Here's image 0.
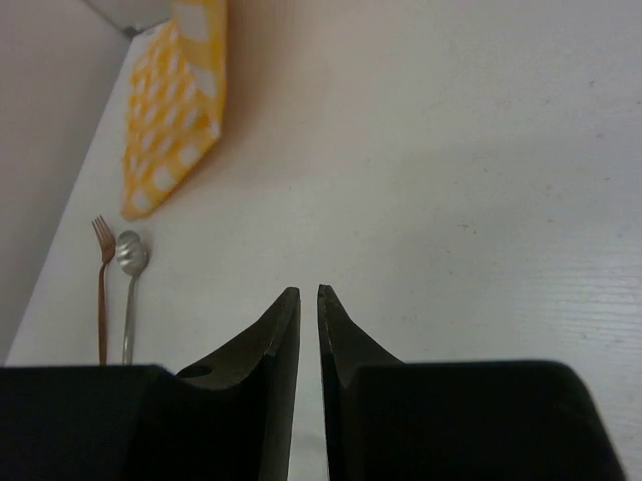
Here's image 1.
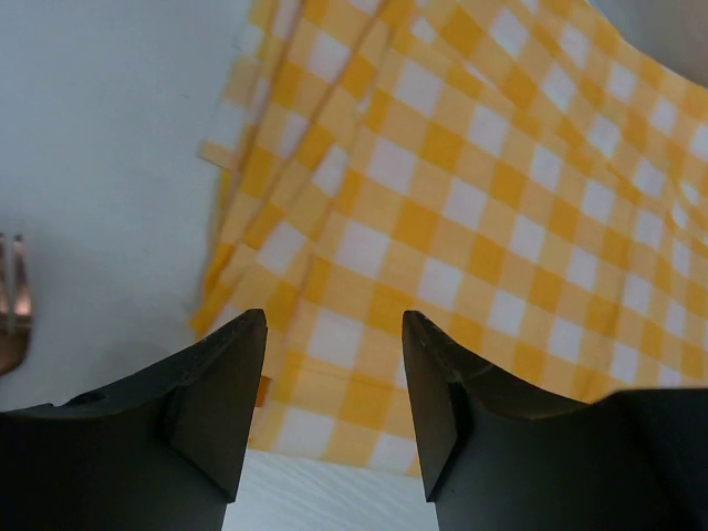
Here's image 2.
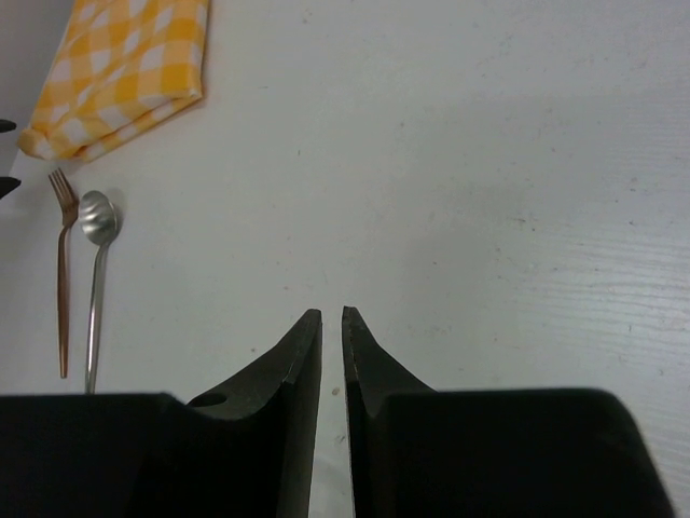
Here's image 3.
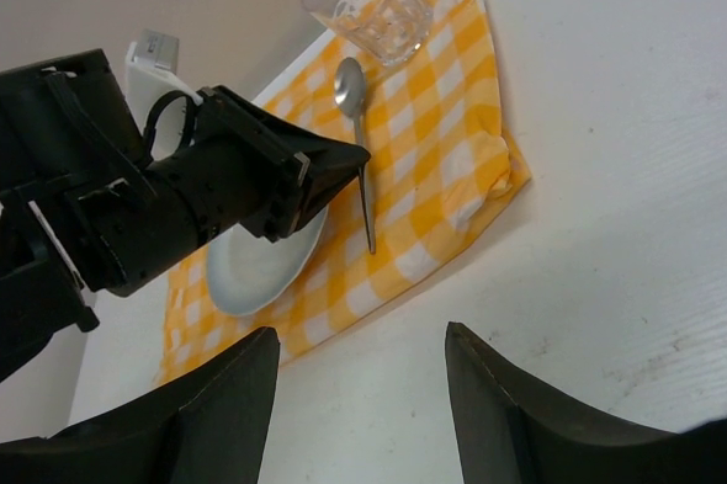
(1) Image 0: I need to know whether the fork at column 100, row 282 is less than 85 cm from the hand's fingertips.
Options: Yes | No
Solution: Yes
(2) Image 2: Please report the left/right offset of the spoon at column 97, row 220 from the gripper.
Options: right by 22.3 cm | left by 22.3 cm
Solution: left by 22.3 cm
